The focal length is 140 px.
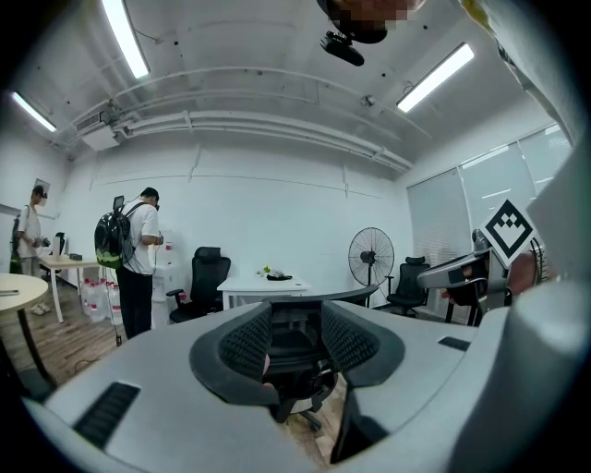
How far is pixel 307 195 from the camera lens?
7.290 feet

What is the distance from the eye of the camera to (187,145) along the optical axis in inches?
71.36

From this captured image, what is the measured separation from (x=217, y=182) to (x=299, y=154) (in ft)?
4.80

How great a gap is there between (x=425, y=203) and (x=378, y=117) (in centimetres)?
198.7

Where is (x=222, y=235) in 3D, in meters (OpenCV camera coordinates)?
(-1.031, 0.008, 1.800)

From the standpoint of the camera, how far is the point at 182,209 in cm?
169.1

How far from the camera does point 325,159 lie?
8.057 feet

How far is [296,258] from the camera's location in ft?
6.67

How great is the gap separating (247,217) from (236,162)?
3.130ft

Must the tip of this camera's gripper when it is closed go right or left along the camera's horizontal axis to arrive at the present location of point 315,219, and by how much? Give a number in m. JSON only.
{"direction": "right", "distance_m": 0.274}

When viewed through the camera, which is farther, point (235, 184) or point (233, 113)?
point (235, 184)

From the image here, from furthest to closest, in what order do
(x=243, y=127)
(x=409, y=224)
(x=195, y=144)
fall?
1. (x=409, y=224)
2. (x=195, y=144)
3. (x=243, y=127)

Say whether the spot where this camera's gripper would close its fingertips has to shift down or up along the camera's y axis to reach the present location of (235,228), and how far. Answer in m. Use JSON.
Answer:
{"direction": "up", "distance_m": 0.135}

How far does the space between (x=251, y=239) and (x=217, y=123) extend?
1740mm

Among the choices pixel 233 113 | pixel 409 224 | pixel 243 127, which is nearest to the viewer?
pixel 233 113

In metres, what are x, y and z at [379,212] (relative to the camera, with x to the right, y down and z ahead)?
(1.669, -0.457, 2.602)

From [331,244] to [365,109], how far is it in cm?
268.5

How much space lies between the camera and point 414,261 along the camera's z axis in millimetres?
2099

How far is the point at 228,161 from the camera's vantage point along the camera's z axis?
197.4cm

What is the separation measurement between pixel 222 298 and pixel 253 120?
227.7cm

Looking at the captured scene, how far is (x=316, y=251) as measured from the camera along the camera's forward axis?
2123 millimetres

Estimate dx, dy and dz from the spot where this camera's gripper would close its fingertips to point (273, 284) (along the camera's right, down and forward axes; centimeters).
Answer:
(-27.2, 50.1, 140.7)

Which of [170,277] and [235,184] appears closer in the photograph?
[170,277]

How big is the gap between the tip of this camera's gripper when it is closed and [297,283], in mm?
1566

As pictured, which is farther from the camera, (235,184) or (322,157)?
(322,157)

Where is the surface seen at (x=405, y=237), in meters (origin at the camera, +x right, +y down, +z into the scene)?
(2.313, 0.072, 2.583)

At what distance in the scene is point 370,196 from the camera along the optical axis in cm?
259.6
